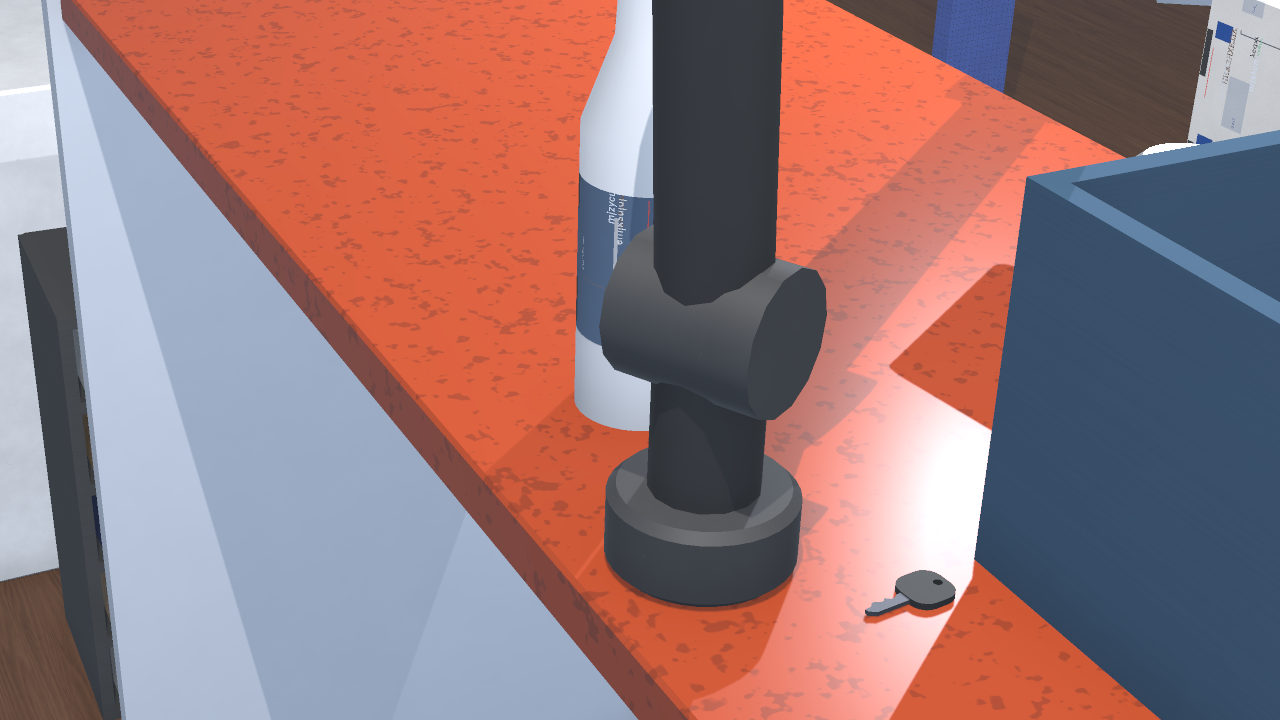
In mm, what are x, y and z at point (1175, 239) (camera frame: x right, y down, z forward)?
(208, -47, 760)

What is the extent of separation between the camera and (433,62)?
51.91 inches

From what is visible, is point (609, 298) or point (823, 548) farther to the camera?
point (823, 548)

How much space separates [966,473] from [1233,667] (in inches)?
8.20

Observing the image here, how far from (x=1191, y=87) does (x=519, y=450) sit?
131.08 inches

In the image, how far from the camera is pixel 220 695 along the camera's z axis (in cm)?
179.7

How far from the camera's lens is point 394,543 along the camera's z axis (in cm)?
181.6

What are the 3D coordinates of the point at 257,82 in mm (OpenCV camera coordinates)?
(-249, -181, 1272)

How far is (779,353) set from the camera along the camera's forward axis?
72.9 centimetres

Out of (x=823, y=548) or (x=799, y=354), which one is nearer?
(x=799, y=354)

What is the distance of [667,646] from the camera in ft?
2.440

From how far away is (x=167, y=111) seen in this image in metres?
1.226

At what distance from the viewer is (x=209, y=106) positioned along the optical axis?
4.039 feet

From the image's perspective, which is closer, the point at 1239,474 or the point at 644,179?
the point at 1239,474

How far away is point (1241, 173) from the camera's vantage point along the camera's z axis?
761mm

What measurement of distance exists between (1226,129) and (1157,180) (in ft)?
0.581

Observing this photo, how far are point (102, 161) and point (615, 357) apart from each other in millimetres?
889
